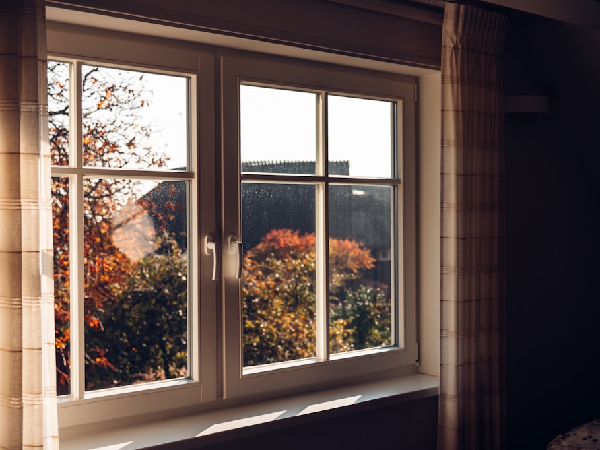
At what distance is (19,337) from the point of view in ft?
5.24

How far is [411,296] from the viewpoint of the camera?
9.04 ft

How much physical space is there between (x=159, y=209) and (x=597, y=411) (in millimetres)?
2597

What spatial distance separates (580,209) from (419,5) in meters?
1.40

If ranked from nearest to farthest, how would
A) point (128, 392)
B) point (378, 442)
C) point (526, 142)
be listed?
1. point (128, 392)
2. point (378, 442)
3. point (526, 142)

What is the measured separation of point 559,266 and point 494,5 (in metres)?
1.32

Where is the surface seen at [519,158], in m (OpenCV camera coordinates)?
(0.99, -0.30, 2.90)

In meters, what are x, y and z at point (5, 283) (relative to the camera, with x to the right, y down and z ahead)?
(-0.73, 0.14, 1.59)

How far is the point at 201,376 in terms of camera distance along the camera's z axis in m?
2.16

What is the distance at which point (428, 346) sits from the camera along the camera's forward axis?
9.05 feet

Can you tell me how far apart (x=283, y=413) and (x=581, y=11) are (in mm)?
1746

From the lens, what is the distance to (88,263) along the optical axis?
196cm

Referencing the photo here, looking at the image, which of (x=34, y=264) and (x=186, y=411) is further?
(x=186, y=411)

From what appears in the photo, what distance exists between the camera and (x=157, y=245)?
6.83 feet

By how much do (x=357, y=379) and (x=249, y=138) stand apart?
106cm

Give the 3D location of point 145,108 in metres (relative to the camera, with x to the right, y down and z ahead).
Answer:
(-0.49, -0.37, 2.05)

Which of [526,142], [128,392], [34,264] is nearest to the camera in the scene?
[34,264]

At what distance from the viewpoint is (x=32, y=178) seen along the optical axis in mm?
1618

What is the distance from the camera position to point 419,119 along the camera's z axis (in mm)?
2766

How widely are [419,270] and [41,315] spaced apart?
1.65m

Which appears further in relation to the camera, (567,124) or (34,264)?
(567,124)

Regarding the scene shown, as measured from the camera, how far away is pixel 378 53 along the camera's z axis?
2.42 metres

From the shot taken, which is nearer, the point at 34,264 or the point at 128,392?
the point at 34,264
